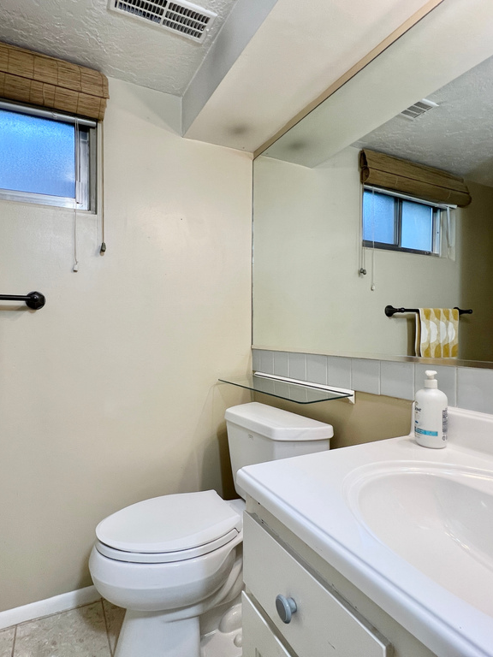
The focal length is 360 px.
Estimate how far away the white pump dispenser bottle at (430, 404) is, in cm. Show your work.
Endpoints: (431, 369), (430, 448)
Real size ~ 18.2 cm
Size in pixels = sqrt((431 - 430)**2 + (448 - 369)**2) = 79 px
Depth = focal length * real size / size in pixels = 360 * 18.2 / 79 = 82.9 cm
